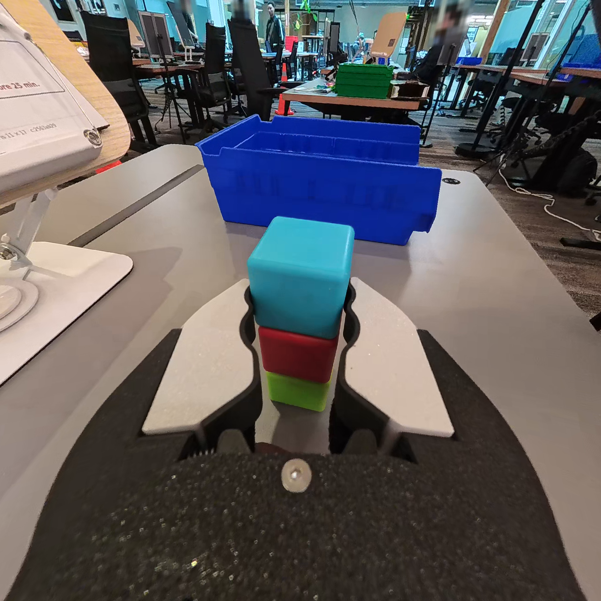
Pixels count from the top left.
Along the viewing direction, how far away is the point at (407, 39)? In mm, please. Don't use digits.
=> Four thousand four hundred forty-nine millimetres
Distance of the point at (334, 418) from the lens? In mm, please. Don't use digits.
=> One hundred seventy-nine millimetres
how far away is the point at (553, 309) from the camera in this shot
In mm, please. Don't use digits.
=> Two hundred sixty-one millimetres
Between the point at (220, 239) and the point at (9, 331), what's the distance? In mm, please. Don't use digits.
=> Two hundred twenty millimetres
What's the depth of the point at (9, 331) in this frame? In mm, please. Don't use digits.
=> Two hundred twenty-one millimetres
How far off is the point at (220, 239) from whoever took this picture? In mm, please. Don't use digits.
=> Three hundred forty-three millimetres
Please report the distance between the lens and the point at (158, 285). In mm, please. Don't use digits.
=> Two hundred seventy-five millimetres
